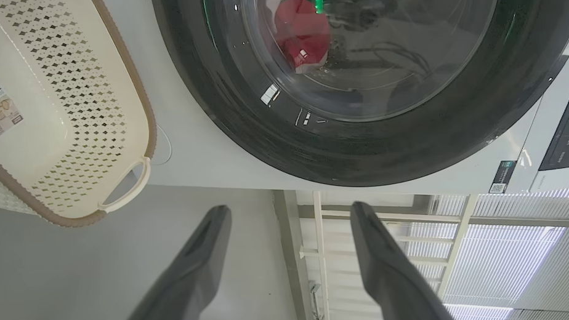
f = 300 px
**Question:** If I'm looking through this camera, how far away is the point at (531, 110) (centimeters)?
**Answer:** 40.4 cm

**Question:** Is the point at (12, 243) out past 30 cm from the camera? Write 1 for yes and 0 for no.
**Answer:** 1

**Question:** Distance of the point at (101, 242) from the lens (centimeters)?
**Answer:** 57.6 cm

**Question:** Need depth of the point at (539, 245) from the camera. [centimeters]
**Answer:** 174.8 cm

